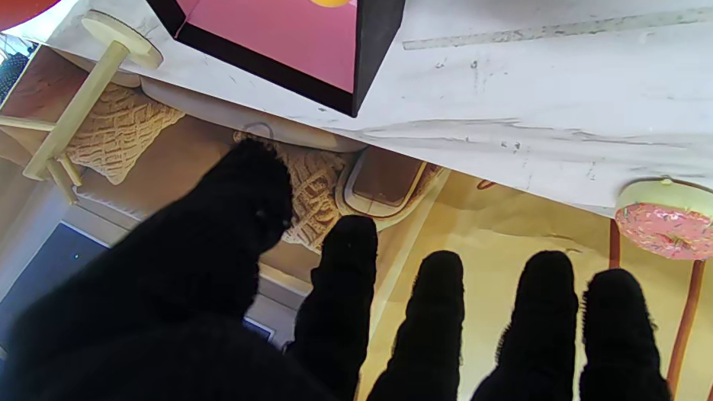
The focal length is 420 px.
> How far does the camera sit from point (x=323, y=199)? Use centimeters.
About 62.3 cm
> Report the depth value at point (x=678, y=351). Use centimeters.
About 42.6 cm
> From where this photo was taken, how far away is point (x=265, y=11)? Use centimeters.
About 27.7 cm
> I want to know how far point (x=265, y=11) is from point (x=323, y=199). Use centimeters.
About 36.6 cm
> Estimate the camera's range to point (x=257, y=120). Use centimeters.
About 70.3 cm
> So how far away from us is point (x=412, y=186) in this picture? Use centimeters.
About 58.7 cm
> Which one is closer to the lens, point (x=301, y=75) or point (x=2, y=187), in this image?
Point (x=301, y=75)
